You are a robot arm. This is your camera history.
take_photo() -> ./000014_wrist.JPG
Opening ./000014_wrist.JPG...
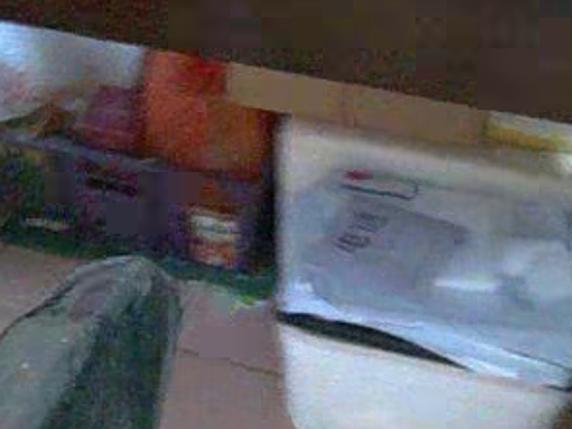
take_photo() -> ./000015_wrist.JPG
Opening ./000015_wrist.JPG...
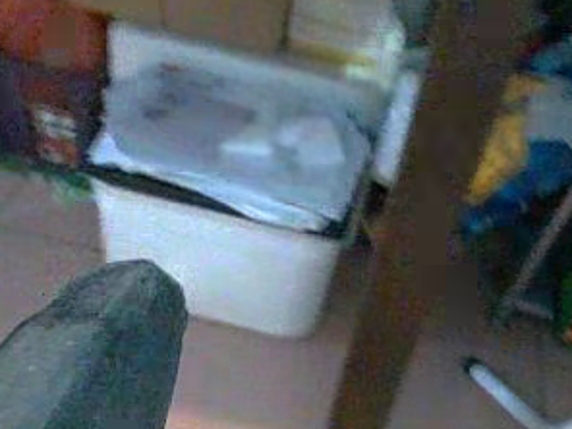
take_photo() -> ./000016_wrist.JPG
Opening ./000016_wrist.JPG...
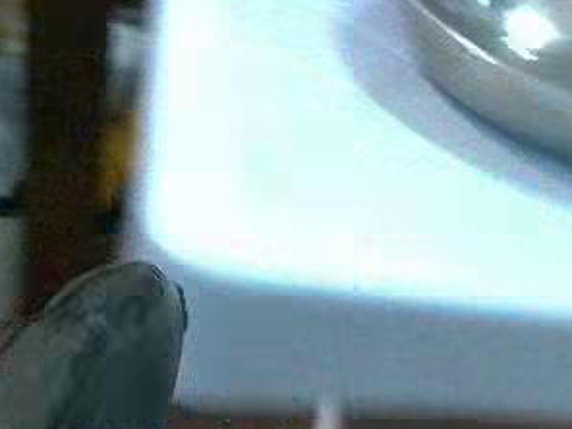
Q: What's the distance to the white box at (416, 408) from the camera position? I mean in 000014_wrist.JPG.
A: Its depth is about 83.4 cm.
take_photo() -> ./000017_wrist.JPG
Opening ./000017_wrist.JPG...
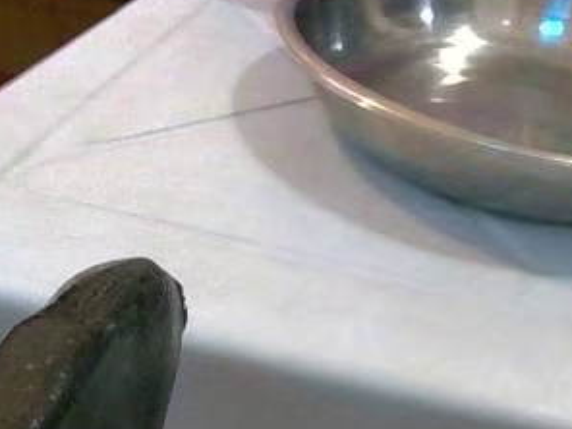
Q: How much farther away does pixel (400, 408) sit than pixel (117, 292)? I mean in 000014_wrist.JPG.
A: Close to 75.4 cm.
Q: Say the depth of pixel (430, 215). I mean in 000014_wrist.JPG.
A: The camera is 85.6 cm from pixel (430, 215).
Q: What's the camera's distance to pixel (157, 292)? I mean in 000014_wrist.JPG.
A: Pixel (157, 292) sits about 9.6 cm away.
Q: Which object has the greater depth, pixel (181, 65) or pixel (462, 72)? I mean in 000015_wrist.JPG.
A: That would be pixel (181, 65).
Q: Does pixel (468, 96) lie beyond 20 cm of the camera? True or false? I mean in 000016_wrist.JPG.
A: True
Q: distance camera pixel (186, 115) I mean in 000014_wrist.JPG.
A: The camera is 101.7 cm from pixel (186, 115).
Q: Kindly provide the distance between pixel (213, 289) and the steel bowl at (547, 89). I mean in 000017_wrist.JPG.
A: It's about 16.1 cm.
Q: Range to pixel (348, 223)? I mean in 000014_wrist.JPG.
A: Close to 84.7 cm.
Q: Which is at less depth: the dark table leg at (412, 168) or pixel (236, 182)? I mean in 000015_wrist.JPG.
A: The dark table leg at (412, 168) sits closer.
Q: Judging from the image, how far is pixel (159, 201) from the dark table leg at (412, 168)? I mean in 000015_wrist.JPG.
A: Looks like 41.4 cm.
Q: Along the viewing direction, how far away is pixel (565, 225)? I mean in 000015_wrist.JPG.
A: It's 103.6 cm away.
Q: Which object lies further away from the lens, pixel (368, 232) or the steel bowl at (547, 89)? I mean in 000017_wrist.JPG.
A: The more distant is the steel bowl at (547, 89).
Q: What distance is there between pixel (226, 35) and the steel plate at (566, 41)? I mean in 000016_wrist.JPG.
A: Looks like 14.5 cm.
